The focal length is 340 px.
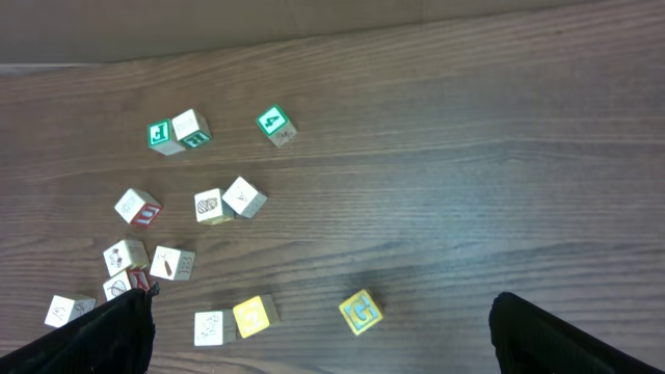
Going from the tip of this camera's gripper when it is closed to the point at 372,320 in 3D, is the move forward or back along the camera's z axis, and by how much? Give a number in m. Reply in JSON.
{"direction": "forward", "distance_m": 0.199}

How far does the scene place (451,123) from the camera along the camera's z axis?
35.5 centimetres

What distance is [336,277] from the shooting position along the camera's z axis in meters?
0.34

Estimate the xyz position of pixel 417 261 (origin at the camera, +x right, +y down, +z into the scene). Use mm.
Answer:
(85, 73, 327)

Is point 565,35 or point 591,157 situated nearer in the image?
point 591,157

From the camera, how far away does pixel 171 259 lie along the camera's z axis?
353 millimetres

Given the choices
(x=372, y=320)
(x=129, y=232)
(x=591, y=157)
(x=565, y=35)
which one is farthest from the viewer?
(x=129, y=232)

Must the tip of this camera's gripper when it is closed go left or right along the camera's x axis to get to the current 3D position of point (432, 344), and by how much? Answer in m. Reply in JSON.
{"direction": "right", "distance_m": 0.094}

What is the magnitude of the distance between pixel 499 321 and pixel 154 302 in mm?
387

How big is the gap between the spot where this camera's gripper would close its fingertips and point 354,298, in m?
0.22

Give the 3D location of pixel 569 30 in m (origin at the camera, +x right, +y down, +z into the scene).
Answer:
(0.254, -0.164, 0.352)

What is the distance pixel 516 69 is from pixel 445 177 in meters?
0.14

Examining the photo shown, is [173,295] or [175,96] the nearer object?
[173,295]

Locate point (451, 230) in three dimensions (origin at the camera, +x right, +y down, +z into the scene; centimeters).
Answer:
(11.9, 4.3, 32.7)

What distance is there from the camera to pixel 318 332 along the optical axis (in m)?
0.33

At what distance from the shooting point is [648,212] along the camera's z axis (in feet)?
0.97

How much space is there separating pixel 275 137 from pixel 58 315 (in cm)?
30.6

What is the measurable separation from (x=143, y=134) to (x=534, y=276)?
1.561 feet

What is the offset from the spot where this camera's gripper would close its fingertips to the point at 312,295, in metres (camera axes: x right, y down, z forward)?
(-0.017, 0.076, 0.245)

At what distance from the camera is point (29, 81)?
20.42 inches

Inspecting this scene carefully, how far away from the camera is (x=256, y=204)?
14.33 inches

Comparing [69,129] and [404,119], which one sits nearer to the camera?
[404,119]

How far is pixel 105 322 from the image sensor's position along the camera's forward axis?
3.05 inches

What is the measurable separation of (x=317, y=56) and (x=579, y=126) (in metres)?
0.29

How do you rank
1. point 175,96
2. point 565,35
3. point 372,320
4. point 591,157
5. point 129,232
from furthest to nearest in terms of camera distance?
point 175,96 > point 129,232 > point 565,35 > point 591,157 > point 372,320

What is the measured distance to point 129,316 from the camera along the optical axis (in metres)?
0.09

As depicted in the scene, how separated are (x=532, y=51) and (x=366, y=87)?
0.589 feet
